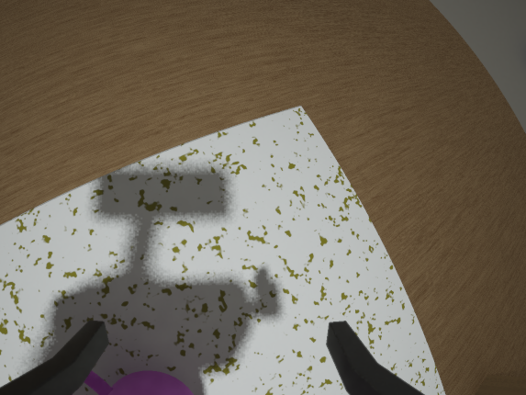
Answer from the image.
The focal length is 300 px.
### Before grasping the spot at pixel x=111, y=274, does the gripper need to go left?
yes

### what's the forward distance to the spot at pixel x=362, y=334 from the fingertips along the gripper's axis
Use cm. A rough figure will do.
about 12 cm

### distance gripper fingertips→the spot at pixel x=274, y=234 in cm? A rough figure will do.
about 14 cm

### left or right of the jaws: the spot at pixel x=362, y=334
right

